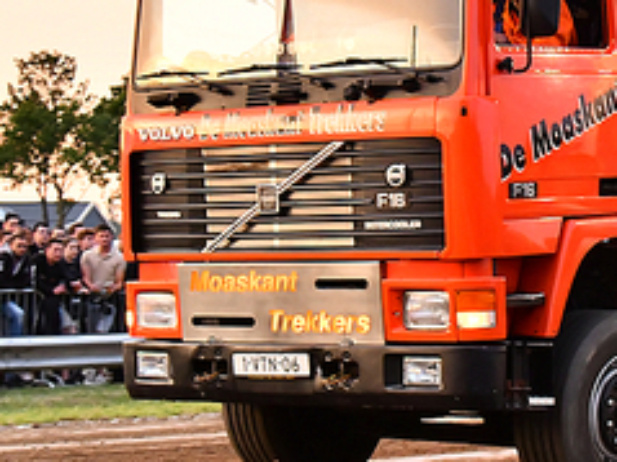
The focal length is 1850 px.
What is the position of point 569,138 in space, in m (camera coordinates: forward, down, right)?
(9.49, -0.48, 1.34)

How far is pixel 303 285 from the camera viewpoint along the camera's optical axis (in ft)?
31.5

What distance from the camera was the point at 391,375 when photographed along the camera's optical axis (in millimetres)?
9280

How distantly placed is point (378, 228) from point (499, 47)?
1.09 metres

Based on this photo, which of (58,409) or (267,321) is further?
(58,409)

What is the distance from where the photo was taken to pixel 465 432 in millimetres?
10218

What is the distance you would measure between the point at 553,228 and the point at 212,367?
1.99m

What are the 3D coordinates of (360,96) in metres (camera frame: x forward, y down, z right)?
(9.32, -0.67, 0.26)

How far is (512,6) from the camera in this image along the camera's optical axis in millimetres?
9254

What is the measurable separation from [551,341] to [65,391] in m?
10.1

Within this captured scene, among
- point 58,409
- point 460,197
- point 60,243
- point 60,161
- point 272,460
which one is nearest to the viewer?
point 460,197

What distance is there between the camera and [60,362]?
59.9 ft

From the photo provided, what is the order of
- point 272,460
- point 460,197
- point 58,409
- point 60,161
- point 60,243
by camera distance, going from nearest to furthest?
1. point 460,197
2. point 272,460
3. point 58,409
4. point 60,243
5. point 60,161

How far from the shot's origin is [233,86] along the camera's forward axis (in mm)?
9838

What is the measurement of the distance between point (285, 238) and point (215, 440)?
4684 millimetres

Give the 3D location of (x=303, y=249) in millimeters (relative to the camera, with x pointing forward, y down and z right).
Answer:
(9614, 93, -25)

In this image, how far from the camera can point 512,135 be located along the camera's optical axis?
9.18 m

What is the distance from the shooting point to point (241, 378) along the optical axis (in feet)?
32.2

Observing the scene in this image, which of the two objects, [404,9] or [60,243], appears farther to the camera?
[60,243]

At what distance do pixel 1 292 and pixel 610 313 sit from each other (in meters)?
10.6

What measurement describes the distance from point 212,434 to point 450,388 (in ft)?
18.8

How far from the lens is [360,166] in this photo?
9337 millimetres

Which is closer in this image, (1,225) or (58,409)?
(58,409)
